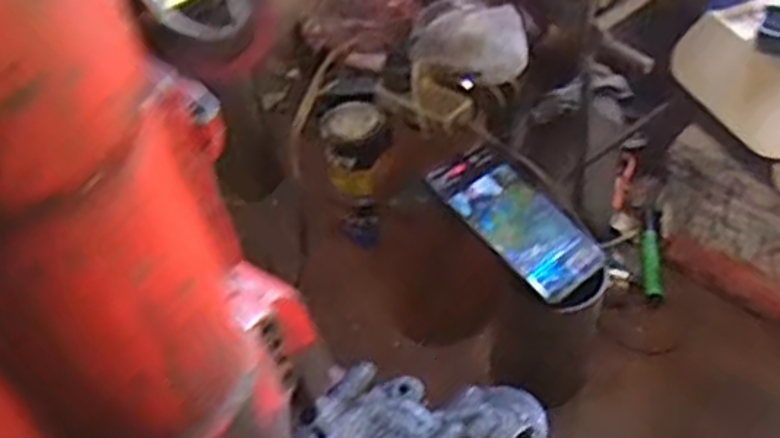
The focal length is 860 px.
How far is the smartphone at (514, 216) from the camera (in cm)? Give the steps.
Edges: (455, 157), (594, 296)
Real size parallel to the image plane ≈ 17.4 cm
Size in the image = √((594 − 455)² + (296 − 157)²) = 197 px
Distance from the camera = focal length × real size / size in the image = 860 × 17.4 / 197 = 76.0 cm
